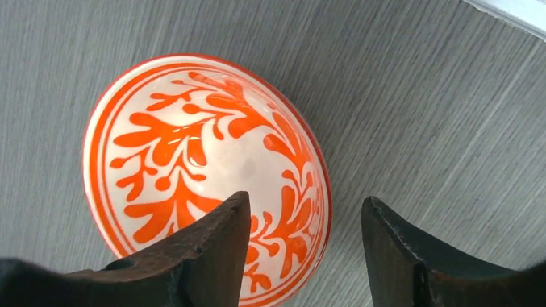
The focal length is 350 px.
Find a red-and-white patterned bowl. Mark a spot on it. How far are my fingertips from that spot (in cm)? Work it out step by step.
Where the fingertips would meet: pixel (305, 203), depth ~ 14.9 cm
Red-and-white patterned bowl: pixel (198, 135), depth ~ 18.4 cm
Forward = object depth - fingertip depth = 18.4 - 14.9 = 3.5 cm
Right of the fingertips ~ -5.7 cm
Down from the fingertips ~ -3.1 cm
Straight-line distance = sqrt(forward**2 + right**2 + down**2) = sqrt(3.5**2 + (-5.7)**2 + (-3.1)**2) = 7.4 cm
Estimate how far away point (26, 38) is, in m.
0.22
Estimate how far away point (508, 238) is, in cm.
17.4
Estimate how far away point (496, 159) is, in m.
0.17
